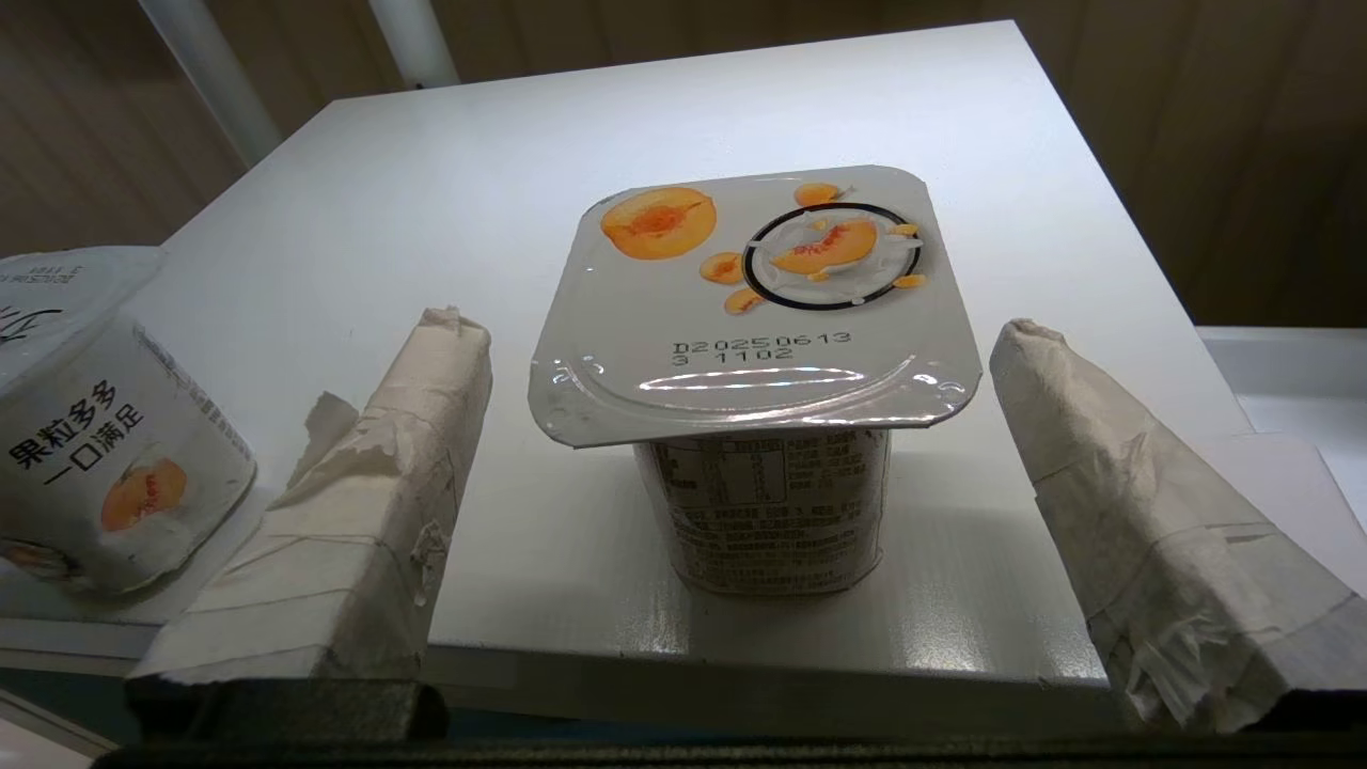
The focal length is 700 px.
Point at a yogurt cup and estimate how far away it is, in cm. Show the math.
Pixel: (125, 468)
Edges: (127, 248), (127, 590)
Span in pixels = 590 - 248 = 342 px
Real span: about 8.0 cm
Distance from the camera = focal length * real span / span in pixels = 700 * 8.0 / 342 = 16.4 cm
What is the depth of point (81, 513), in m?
0.151
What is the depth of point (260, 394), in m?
0.216
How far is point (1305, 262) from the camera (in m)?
0.626
